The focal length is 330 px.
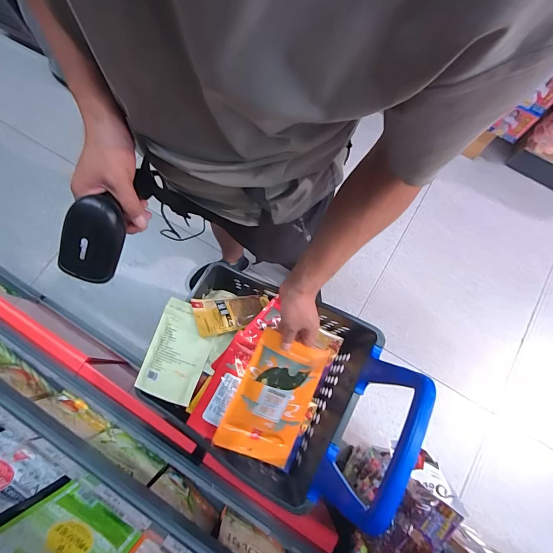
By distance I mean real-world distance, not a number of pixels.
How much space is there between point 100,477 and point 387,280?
3.792 ft

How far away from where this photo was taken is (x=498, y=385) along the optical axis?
126.0cm

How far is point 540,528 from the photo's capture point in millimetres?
1061

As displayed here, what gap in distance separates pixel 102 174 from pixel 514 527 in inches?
58.87

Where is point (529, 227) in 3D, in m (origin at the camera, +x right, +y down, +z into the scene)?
(1.103, -0.212, 1.447)

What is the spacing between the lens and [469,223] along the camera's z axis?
1474 millimetres

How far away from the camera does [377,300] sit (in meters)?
1.335

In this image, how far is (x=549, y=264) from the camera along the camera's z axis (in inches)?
54.17

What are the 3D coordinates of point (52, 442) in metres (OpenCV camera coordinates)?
(-0.360, 0.267, 0.534)

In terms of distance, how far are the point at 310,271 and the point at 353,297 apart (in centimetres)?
88.0

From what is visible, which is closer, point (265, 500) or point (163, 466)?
point (163, 466)

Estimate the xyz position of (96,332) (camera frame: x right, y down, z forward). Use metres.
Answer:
(-0.696, 0.215, 1.283)

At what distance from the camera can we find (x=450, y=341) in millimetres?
1301

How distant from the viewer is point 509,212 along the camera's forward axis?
1475 mm

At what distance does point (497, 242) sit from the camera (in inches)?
57.00

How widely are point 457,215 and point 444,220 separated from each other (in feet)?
0.234

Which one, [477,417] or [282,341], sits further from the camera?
[477,417]

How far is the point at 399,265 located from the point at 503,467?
2.589 feet

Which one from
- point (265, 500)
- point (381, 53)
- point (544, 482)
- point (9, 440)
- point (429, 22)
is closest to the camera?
point (429, 22)

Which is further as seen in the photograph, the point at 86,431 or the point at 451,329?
the point at 451,329

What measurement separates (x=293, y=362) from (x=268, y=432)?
0.139 metres

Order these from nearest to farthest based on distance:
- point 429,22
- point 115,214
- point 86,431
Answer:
point 429,22
point 115,214
point 86,431

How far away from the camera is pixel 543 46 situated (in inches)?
7.10
